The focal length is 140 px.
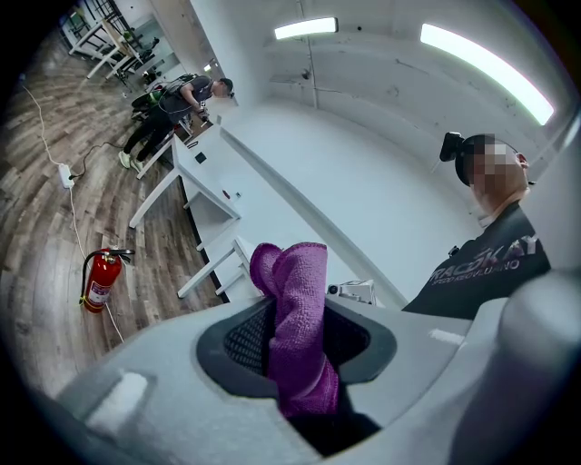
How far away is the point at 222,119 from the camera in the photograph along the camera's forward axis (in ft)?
8.807

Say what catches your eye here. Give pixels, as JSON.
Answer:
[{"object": "purple cloth", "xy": [295, 319]}]

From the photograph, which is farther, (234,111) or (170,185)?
(234,111)

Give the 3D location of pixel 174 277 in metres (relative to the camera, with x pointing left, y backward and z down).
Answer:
(1.058, -0.974, 0.429)

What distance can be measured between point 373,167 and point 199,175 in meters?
1.907

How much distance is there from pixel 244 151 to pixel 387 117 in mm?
2288

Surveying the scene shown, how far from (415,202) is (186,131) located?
18.475 feet

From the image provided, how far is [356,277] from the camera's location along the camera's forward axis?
3.944ft

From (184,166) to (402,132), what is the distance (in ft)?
8.034

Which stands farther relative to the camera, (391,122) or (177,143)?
(391,122)

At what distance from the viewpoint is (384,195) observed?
4.259 ft

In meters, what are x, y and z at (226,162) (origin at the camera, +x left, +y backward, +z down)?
(1.183, -2.172, -1.205)

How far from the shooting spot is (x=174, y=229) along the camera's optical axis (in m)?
1.397

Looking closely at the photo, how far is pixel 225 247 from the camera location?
5.157ft

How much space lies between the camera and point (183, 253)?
1293 millimetres

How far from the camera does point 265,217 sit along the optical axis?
1614 mm

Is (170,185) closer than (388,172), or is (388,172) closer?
(388,172)

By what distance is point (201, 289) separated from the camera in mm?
1179
